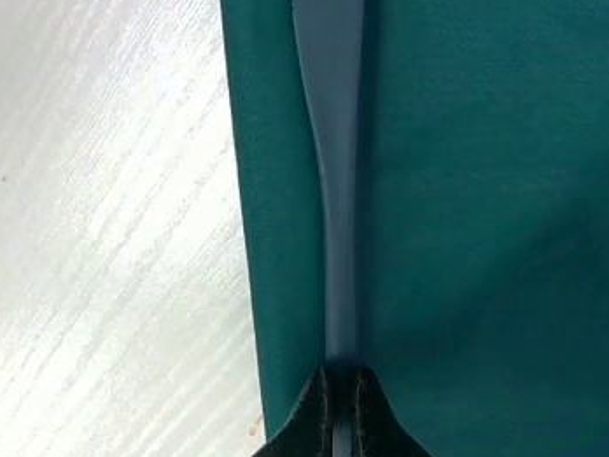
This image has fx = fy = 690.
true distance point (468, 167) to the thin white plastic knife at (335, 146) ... 27 millimetres.
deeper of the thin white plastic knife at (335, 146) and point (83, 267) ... Point (83, 267).
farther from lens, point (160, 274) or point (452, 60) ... Point (160, 274).
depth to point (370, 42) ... 135 millimetres.
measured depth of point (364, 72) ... 137 millimetres.
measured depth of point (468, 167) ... 136 millimetres.
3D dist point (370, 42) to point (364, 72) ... 6 millimetres.
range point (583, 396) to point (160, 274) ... 101 millimetres.
